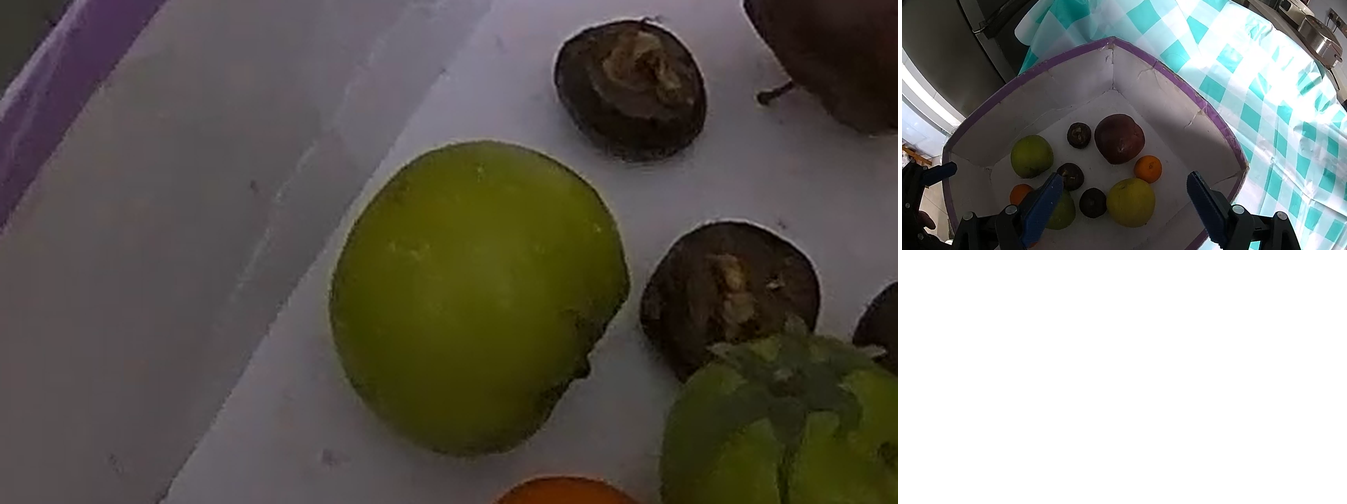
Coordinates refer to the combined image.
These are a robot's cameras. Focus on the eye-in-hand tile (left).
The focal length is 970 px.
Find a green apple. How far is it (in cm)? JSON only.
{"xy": [474, 294], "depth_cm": 18.7}
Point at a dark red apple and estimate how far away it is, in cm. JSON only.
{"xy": [864, 22], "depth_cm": 22.1}
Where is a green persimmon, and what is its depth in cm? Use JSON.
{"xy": [799, 485], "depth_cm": 16.7}
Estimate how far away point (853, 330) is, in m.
0.240
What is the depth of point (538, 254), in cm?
19.1
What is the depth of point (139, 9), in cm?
15.3
